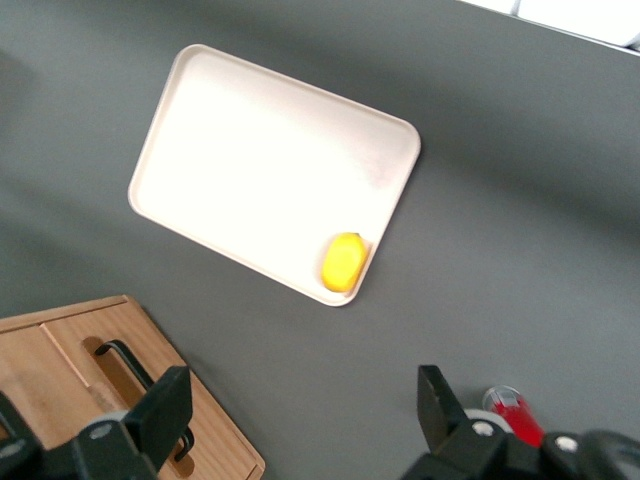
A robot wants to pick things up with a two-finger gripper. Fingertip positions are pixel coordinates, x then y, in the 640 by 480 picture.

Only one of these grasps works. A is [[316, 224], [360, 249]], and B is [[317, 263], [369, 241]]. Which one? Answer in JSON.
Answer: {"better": "B", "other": "finger_hits_object"}

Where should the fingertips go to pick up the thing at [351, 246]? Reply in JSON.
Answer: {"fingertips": [[322, 250], [368, 271]]}

